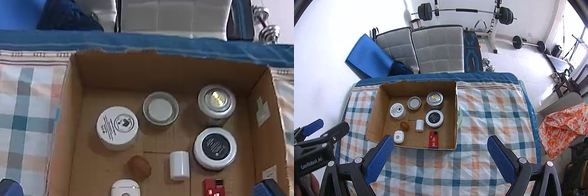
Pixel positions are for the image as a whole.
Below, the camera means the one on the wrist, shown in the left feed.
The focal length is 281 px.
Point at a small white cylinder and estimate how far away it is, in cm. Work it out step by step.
Position in the image: (179, 164)
Opposite edges: (178, 151), (180, 180)
Apparent span = sqrt((180 - 178)**2 + (180 - 151)**2) = 29 px
True span ~ 4.8 cm
Distance = focal length * true span / apparent span = 281 * 4.8 / 29 = 46.5 cm
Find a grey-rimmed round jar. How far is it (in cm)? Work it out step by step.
Position in the image: (161, 108)
Opposite edges: (148, 96), (173, 121)
Apparent span = sqrt((173 - 148)**2 + (121 - 96)**2) = 35 px
True span ~ 6.4 cm
Distance = focal length * true span / apparent span = 281 * 6.4 / 35 = 51.4 cm
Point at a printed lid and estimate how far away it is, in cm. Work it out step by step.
Position in the image: (118, 128)
Opposite edges: (107, 108), (127, 145)
Apparent span = sqrt((127 - 107)**2 + (145 - 108)**2) = 42 px
True span ~ 6.9 cm
Distance = focal length * true span / apparent span = 281 * 6.9 / 42 = 46.2 cm
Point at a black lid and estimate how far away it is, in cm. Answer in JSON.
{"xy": [215, 148], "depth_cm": 44.7}
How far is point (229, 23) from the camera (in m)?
1.469
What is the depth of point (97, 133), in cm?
45.2
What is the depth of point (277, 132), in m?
0.395
